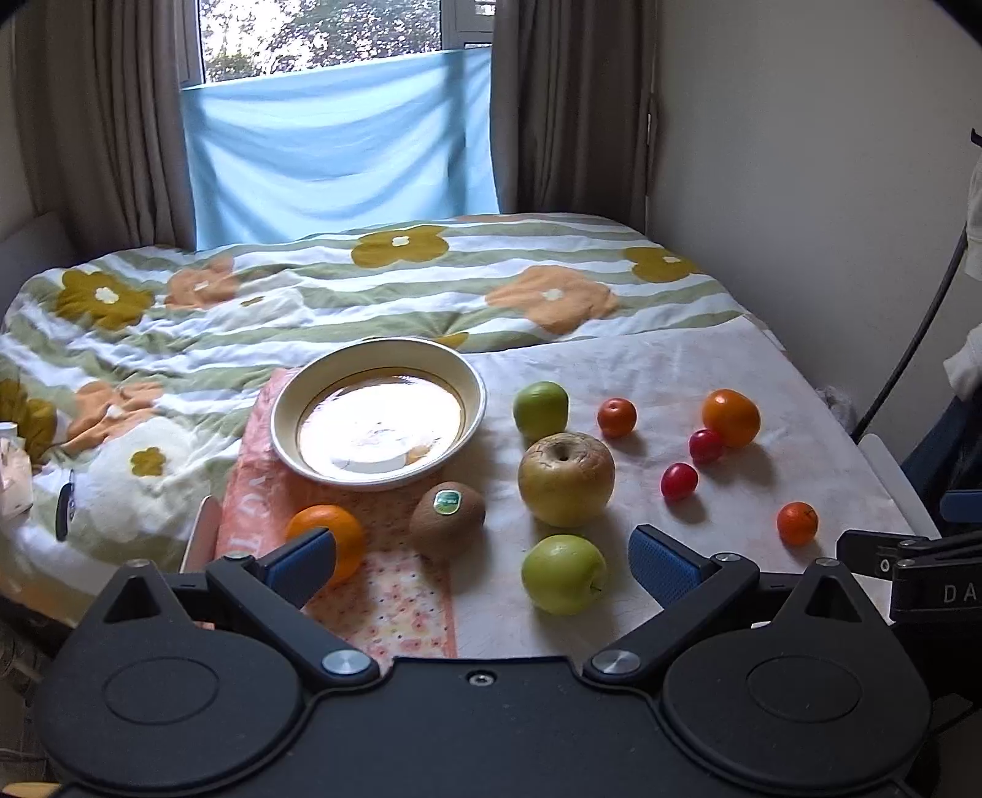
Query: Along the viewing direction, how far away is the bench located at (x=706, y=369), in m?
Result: Around 0.495 metres.
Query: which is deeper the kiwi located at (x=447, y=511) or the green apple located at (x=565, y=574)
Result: The kiwi.
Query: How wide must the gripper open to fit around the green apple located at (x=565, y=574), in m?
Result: Around 0.055 metres.
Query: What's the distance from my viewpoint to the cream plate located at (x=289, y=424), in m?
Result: Around 0.409 metres.
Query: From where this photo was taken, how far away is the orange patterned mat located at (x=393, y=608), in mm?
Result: Around 298 millimetres.
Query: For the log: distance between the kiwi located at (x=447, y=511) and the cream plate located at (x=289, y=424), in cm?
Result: Around 19.3 centimetres.
